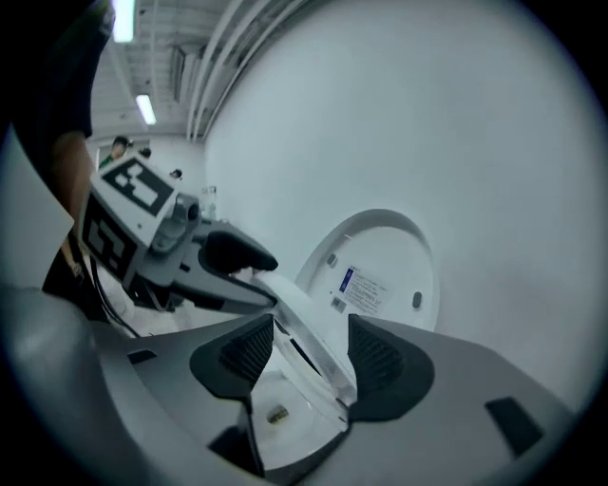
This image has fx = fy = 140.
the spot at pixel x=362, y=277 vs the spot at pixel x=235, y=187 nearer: the spot at pixel x=362, y=277
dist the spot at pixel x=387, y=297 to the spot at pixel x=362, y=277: 8.9 centimeters
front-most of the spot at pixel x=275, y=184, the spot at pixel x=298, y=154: the spot at pixel x=298, y=154
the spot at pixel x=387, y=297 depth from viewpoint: 34.5 centimeters
